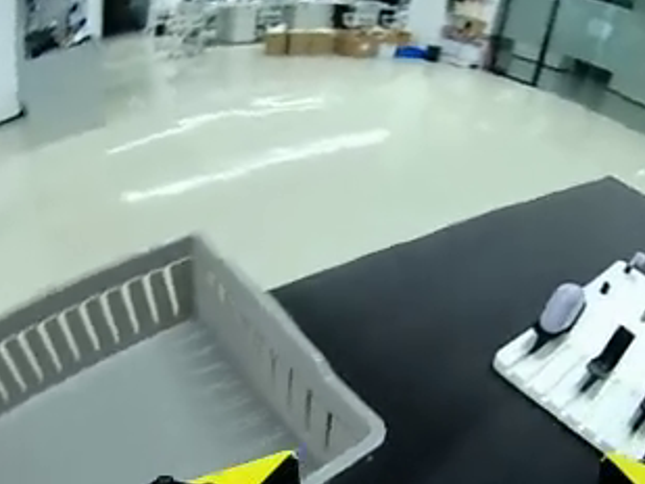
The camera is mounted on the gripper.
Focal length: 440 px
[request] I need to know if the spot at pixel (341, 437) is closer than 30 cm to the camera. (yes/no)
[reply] yes
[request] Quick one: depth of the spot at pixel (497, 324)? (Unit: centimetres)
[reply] I'd say 38.5 cm.
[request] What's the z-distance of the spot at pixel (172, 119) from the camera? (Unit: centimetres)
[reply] It's about 340.2 cm away.
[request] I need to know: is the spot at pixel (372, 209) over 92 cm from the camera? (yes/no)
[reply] yes
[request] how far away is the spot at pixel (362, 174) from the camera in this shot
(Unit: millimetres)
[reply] Around 2485 mm.
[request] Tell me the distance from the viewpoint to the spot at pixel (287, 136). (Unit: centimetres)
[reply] The spot at pixel (287, 136) sits about 299.9 cm away.
